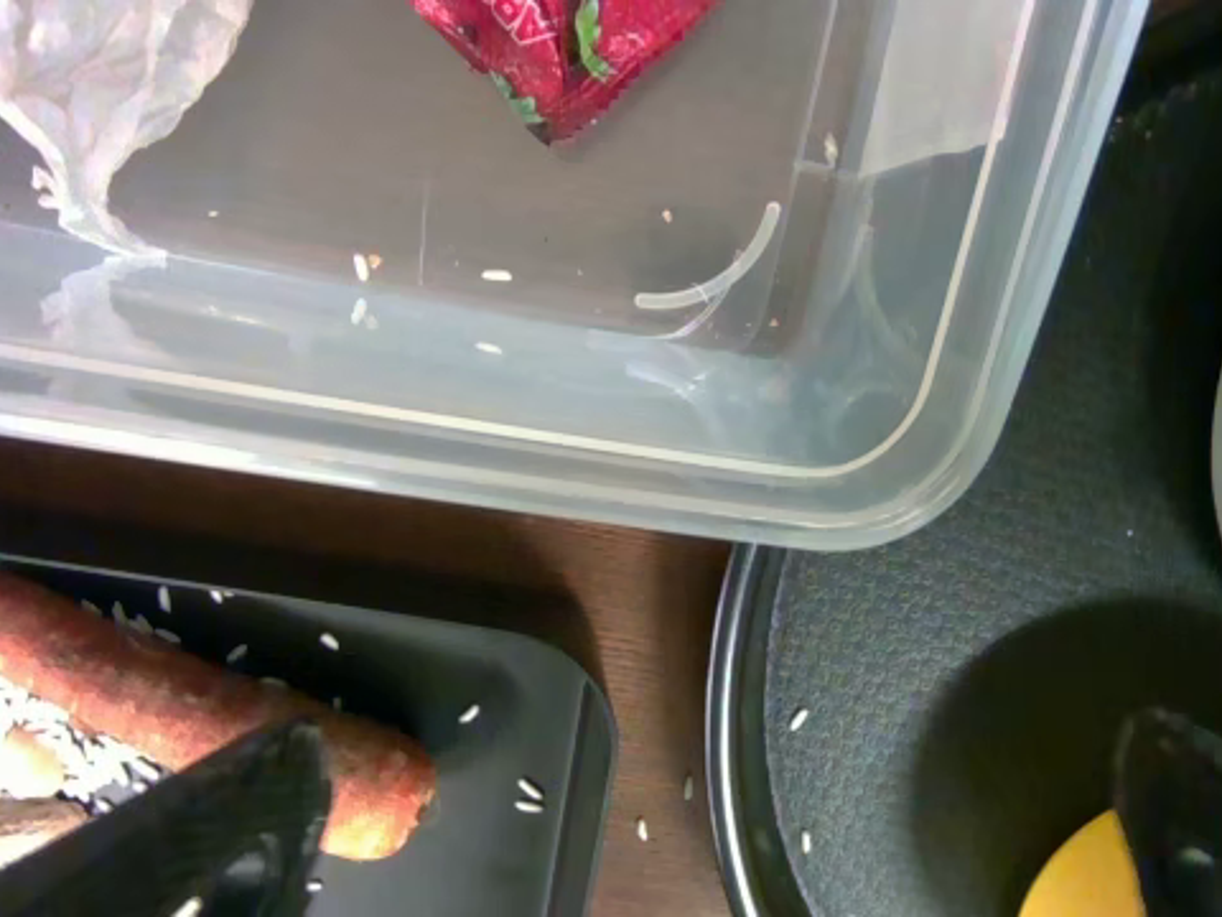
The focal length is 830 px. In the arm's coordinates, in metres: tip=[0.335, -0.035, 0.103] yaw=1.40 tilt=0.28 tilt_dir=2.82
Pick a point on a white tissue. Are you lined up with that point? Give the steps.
White tissue: pixel (90, 72)
Spot straight below the gripper: (704, 517)
Gap right in the picture ~ -0.120 m
Gap up in the picture ~ 0.094 m
Picture right, in the arm's axes = (cos(yaw), sin(yaw)) = (cos(1.40), sin(1.40)) = (0.170, 0.985)
Picture up, in the arm's axes = (-sin(yaw), cos(yaw)) = (-0.985, 0.170)
Move = gap right * picture right + gap up * picture up = -0.120 * (0.170, 0.985) + 0.094 * (-0.985, 0.170) = (-0.113, -0.102) m
Target = tip + move = (0.335, -0.035) + (-0.113, -0.102) = (0.222, -0.137) m
Length of the move = sqrt((-0.113)**2 + (-0.102)**2) = 0.152 m
Lined up (within 0.02 m)? 0.152 >= 0.02, so no
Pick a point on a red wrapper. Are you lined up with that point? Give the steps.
Red wrapper: pixel (563, 49)
Spot straight below the gripper: (704, 517)
Gap right in the picture ~ -0.029 m
Gap up in the picture ~ 0.101 m
Picture right, in the arm's axes = (cos(yaw), sin(yaw)) = (cos(1.40), sin(1.40)) = (0.170, 0.985)
Picture up, in the arm's axes = (-sin(yaw), cos(yaw)) = (-0.985, 0.170)
Move = gap right * picture right + gap up * picture up = -0.029 * (0.170, 0.985) + 0.101 * (-0.985, 0.170) = (-0.104, -0.011) m
Target = tip + move = (0.335, -0.035) + (-0.104, -0.011) = (0.231, -0.046) m
Length of the move = sqrt((-0.104)**2 + (-0.011)**2) = 0.105 m
Lined up (within 0.02 m)? 0.105 >= 0.02, so no
